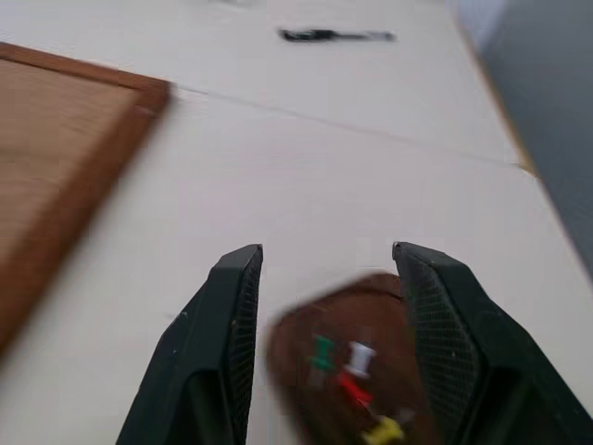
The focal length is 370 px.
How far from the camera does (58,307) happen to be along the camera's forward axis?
0.518ft

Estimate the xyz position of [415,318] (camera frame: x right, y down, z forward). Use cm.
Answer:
(3.0, 2.3, 8.7)

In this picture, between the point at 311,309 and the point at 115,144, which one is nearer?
the point at 311,309

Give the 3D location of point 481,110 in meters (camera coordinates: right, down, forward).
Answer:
(0.197, -0.117, 0.374)

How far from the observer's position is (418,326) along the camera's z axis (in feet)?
0.28

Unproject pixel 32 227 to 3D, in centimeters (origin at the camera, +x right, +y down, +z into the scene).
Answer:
(-12.4, 0.2, 17.0)

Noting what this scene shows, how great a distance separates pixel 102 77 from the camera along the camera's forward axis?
258 mm

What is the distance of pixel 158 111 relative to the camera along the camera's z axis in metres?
0.26

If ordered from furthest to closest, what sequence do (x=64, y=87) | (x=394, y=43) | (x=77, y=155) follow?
1. (x=394, y=43)
2. (x=64, y=87)
3. (x=77, y=155)

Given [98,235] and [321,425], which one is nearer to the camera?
[321,425]

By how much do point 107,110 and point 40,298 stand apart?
13.5 cm

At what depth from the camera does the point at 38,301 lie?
0.16m

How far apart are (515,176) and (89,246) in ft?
1.07

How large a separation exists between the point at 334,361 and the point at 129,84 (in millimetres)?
232

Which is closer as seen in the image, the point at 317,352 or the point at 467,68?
the point at 317,352

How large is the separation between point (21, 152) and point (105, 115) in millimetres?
55

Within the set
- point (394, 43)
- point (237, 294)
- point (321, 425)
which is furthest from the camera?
point (394, 43)

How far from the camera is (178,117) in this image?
0.859ft

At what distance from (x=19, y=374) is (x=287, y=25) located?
405 mm

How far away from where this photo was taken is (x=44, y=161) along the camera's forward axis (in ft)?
0.65

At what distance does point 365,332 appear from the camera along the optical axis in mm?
176

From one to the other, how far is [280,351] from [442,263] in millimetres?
103

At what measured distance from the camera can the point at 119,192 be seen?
0.681 feet
